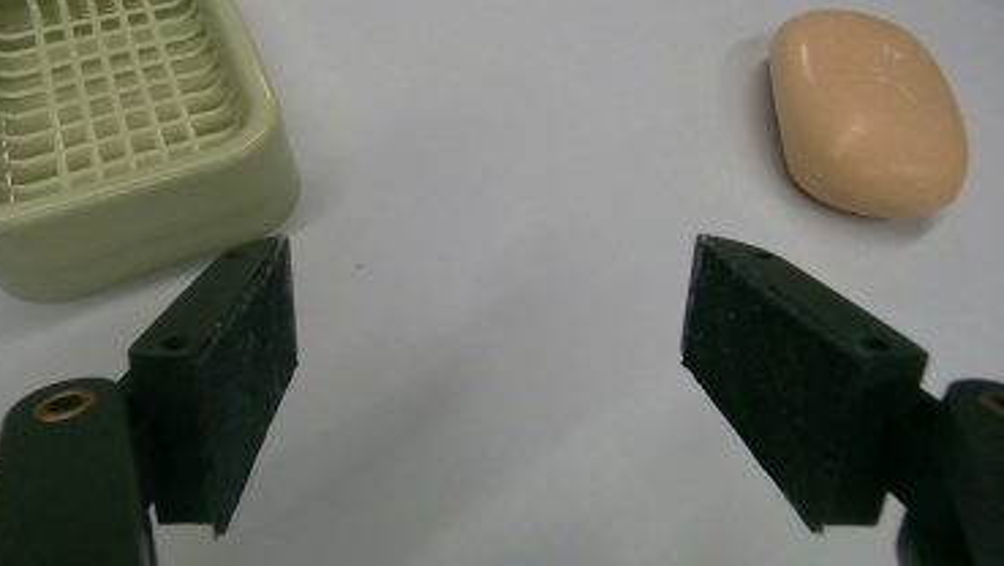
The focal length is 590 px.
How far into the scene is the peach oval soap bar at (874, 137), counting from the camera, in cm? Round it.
approximately 18 cm
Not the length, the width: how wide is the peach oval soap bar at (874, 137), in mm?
approximately 55 mm
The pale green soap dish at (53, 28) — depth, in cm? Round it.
approximately 19 cm
